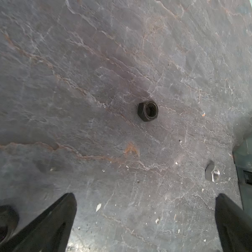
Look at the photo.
To be aimed dead at the black nut at pixel 147,109, I should move in my camera view up.
The axial distance from the jaws to the silver nut at pixel 212,173 is 4.0 inches.
From the hand's current position, the silver nut at pixel 212,173 is to the right.
The left/right displacement of the black nut at pixel 147,109 relative to the tool tip is 0.3 inches to the right.
Measured along the approach axis, the fingertips are short of the black nut at pixel 147,109 by 3.4 inches.
